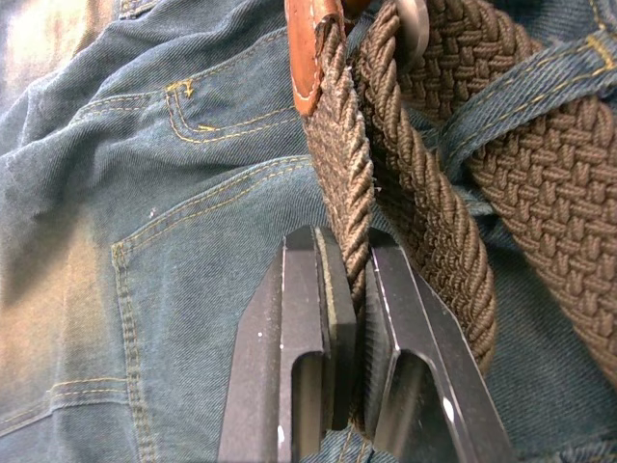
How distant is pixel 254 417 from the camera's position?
0.054m

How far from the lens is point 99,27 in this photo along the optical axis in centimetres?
26.7

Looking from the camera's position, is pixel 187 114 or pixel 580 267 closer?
pixel 580 267

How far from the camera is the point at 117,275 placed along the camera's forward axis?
23.4cm

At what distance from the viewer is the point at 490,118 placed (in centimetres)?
8.8

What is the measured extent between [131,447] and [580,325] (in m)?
0.234

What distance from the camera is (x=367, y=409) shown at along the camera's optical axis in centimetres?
6.8

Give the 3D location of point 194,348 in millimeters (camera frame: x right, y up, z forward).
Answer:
(-58, -61, 199)

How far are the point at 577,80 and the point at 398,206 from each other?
0.049m

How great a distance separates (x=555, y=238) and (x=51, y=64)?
0.373m

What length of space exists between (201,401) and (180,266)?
7.0 centimetres

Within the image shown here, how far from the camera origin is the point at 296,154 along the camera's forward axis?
0.557ft

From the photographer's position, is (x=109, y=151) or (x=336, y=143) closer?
(x=336, y=143)

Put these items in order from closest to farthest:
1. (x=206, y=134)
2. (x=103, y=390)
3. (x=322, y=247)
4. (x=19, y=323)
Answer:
(x=322, y=247), (x=206, y=134), (x=103, y=390), (x=19, y=323)

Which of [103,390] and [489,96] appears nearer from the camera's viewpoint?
[489,96]

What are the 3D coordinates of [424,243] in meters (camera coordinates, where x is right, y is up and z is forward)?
(0.028, -0.003, 0.089)

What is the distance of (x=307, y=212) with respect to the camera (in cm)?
16.4

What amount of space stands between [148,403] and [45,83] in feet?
0.733

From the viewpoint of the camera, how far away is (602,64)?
8.4cm

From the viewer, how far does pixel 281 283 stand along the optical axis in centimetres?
6.8

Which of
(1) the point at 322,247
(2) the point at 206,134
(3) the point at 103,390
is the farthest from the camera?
(3) the point at 103,390

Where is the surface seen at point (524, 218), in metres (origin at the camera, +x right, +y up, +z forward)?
(0.052, 0.003, 0.090)

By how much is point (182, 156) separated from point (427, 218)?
5.72 inches
